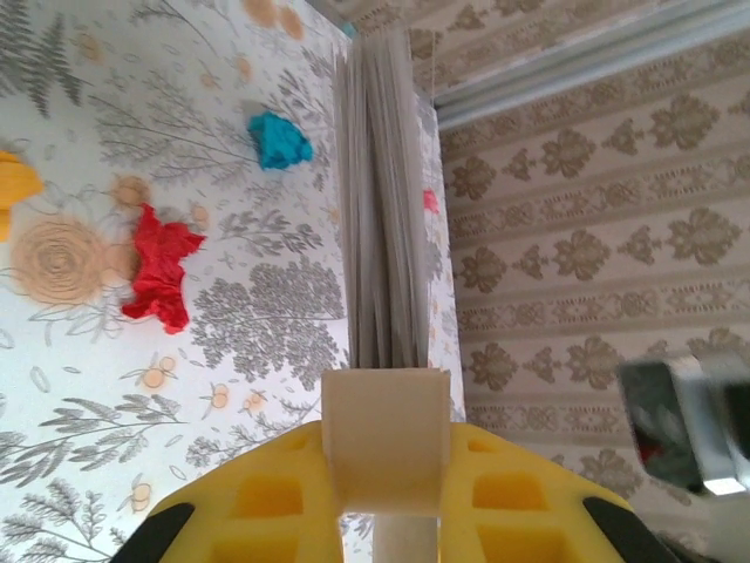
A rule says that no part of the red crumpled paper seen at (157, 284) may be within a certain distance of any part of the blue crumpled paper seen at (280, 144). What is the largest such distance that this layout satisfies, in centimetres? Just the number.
9.5

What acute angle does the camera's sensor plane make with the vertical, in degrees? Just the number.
33

